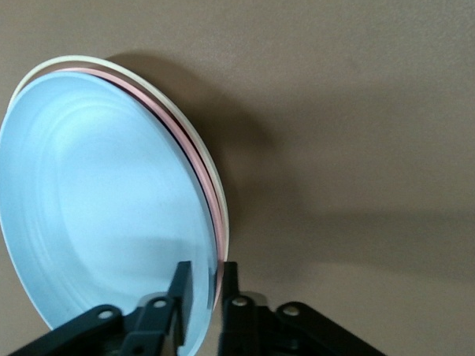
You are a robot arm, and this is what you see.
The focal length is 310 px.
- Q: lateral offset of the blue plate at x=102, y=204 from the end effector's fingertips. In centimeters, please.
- 8 cm to the left.
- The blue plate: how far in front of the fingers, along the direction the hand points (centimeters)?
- 5 cm.
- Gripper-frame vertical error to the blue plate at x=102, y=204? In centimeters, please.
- 3 cm up.
